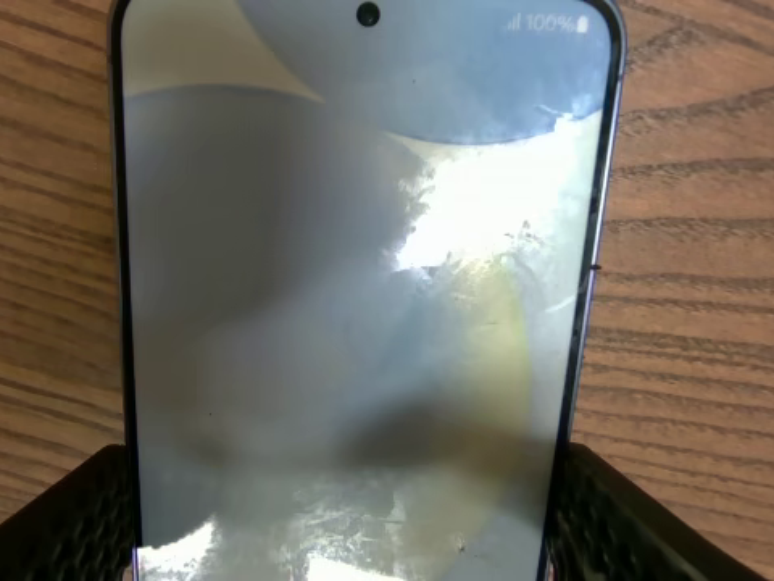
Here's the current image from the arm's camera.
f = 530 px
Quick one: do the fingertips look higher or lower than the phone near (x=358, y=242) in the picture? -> The fingertips are lower in the picture.
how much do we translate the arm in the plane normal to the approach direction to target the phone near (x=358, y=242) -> 0.6 cm right and 4.4 cm up should do it.
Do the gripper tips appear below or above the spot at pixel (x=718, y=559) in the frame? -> The gripper tips appear above the spot at pixel (x=718, y=559) in the frame.
